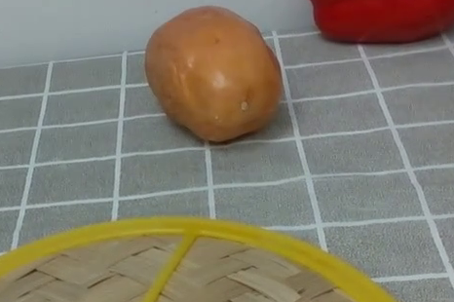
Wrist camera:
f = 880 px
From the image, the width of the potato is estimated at 6.0 cm.
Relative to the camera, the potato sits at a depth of 42.5 cm.
